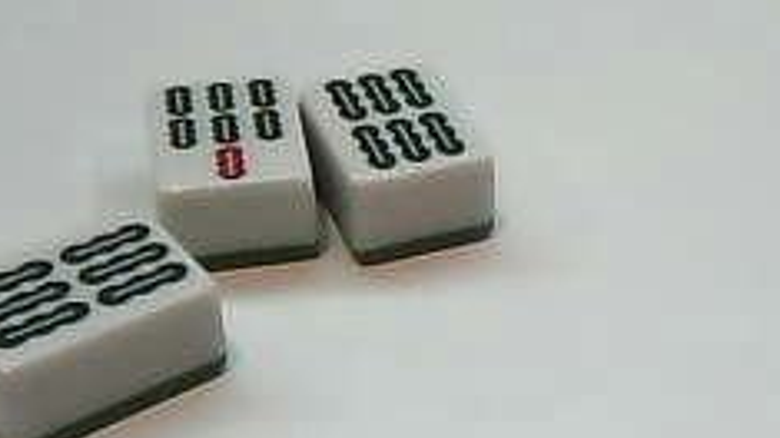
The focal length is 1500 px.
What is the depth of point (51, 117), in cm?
36.6
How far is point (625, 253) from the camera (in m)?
0.33
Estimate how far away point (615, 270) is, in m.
0.33
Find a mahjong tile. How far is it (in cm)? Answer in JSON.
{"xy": [78, 330], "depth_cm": 27.1}
